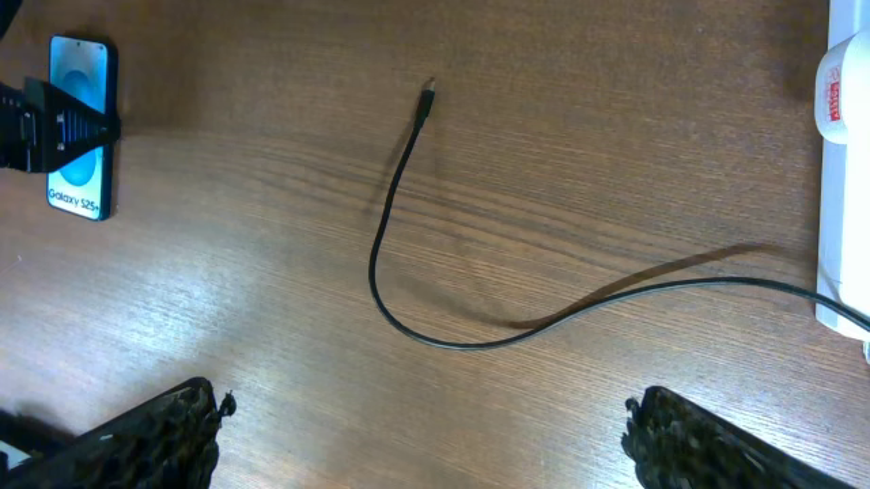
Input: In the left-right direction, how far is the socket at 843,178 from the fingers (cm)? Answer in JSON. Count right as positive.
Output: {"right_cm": 20.7}
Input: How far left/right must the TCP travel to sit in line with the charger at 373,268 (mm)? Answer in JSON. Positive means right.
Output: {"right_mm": -45}
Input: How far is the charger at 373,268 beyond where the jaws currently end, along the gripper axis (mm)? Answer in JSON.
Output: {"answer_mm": 222}
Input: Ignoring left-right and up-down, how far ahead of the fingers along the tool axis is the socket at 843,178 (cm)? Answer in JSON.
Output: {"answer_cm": 14.4}
